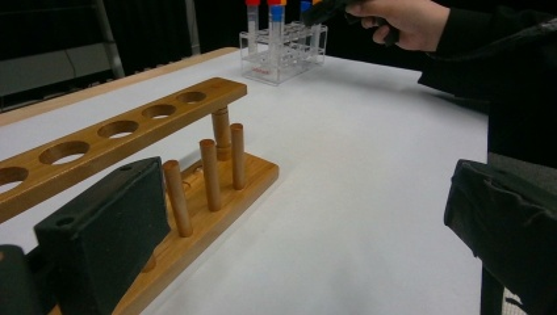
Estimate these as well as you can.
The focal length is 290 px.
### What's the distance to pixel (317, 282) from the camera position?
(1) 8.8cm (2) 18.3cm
(2) 18.3cm

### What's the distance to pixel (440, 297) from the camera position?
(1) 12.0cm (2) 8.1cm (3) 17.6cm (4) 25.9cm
(3) 17.6cm

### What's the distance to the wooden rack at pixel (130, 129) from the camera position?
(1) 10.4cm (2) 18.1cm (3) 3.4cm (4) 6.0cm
(2) 18.1cm

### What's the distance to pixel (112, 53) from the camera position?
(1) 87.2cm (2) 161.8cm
(2) 161.8cm

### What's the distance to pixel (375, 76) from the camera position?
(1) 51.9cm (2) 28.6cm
(1) 51.9cm

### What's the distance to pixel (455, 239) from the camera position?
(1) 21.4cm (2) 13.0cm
(1) 21.4cm

